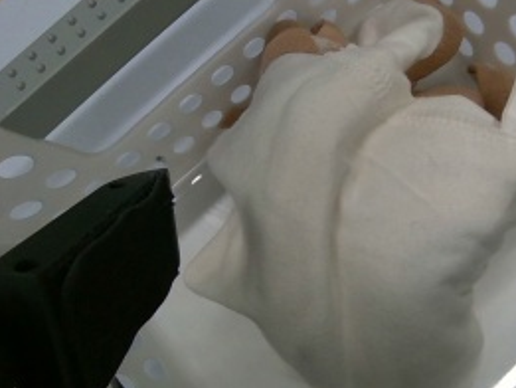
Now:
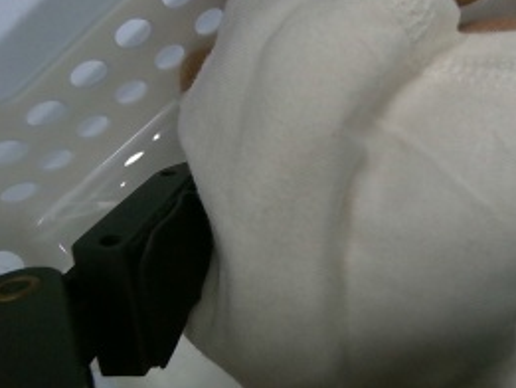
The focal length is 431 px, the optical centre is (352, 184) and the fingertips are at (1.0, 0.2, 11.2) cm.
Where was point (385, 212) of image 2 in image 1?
[360, 204]
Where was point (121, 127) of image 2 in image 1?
[174, 171]
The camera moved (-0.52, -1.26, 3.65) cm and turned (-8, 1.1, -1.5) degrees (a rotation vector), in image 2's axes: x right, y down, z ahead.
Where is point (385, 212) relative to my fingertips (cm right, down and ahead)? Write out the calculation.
Match in image 1: (360, 204)
Lens distortion: small
With the camera's turn undone = (360, 204) rotated by (8, -1.1, 1.5) degrees = (352, 144)
Disparity in y = 144 - 212 = -68 px
Pixels from centre = 144 - 184 = -40 px
Depth = (focal length * move down - pixels from centre * move ahead) / disparity = (431 * (-1.26) - (-40) * 3.65) / (-68) = (-543.06 - (-146)) / (-68) = -397.06 / (-68) = 5.8 cm
Right of the camera = (x - centre x) * depth / focal length = (385 - 352) * 5.8 / 431 = 0.4 cm
Down from the camera = (y - centre y) * depth / focal length = (212 - 184) * 5.8 / 431 = 0.4 cm
Offset = (right, down, depth) - fingertips = (0.4, 0.4, 5.8) - (1.0, 0.2, 11.2) = (-0.6, 0.2, -5.4) cm
Would the fingertips close on that exact spot? no
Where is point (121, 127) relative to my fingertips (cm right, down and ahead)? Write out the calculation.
Match in image 1: (174, 171)
Lens distortion: small
With the camera's turn undone = (174, 171) rotated by (8, -1.1, 1.5) degrees = (163, 105)
Disparity in x = 163 - 121 = 42 px
Pixels from centre = 163 - 352 = -189 px
Depth = (focal length * move right - pixels from centre * move ahead) / disparity = (431 * (-0.52) - (-189) * 3.65) / 42 = (-224.12 - (-689.85)) / 42 = 465.73 / 42 = 11.1 cm
Right of the camera = (x - centre x) * depth / focal length = (121 - 352) * 11.1 / 431 = -5.9 cm
Down from the camera = (y - centre y) * depth / focal length = (127 - 184) * 11.1 / 431 = -1.5 cm
Offset = (right, down, depth) - fingertips = (-5.9, -1.5, 11.1) - (1.0, 0.2, 11.2) = (-6.9, -1.7, -0.1) cm
Would the fingertips close on that exact spot? no
